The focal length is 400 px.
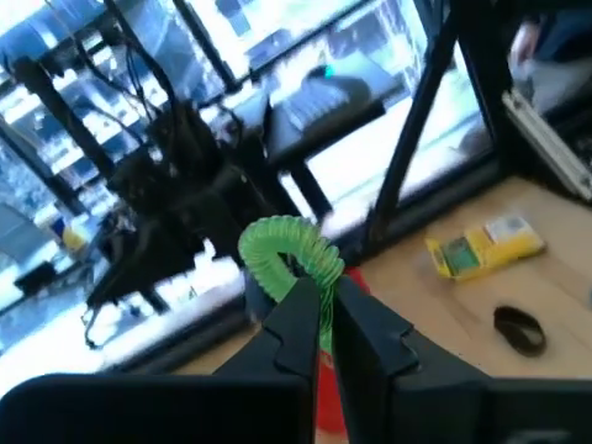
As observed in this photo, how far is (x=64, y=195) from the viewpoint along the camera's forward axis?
2959 millimetres

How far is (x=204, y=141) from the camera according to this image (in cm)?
41.8

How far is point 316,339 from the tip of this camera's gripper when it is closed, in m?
0.039

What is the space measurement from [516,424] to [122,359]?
0.730 m

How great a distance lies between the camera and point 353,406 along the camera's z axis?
3.09 inches

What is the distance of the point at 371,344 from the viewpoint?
2.68 inches

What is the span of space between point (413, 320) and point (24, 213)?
320.3 cm

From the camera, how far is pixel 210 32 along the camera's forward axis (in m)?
2.691

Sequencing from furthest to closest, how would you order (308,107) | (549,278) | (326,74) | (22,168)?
(22,168) > (326,74) > (308,107) > (549,278)

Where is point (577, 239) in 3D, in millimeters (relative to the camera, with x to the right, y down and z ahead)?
(291, 19, 417)

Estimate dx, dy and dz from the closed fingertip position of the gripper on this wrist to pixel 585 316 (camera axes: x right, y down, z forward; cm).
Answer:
(24.3, 6.2, 23.9)

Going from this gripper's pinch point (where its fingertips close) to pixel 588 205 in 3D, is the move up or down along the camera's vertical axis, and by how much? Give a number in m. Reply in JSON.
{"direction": "up", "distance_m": 0.038}

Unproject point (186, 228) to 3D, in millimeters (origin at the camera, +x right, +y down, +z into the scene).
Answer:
(-97, 6, 350)

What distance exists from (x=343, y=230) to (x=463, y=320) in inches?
9.88

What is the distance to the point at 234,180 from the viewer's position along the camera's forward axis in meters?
0.428

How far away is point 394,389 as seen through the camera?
0.058 metres

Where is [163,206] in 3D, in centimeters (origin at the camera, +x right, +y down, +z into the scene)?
(-12.3, -1.4, 36.5)

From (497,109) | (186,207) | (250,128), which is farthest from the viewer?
(250,128)

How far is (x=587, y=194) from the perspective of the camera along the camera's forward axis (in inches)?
17.73

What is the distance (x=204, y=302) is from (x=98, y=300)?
0.362 metres

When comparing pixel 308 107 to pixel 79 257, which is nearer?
pixel 308 107

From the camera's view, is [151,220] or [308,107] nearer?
[151,220]

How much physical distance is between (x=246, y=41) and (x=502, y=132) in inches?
100.99

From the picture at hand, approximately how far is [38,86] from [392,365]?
113.5cm

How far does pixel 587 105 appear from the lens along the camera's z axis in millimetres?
554

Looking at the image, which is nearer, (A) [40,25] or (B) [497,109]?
(B) [497,109]

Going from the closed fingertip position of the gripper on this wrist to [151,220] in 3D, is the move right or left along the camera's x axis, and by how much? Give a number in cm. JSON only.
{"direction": "left", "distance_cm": 13.6}
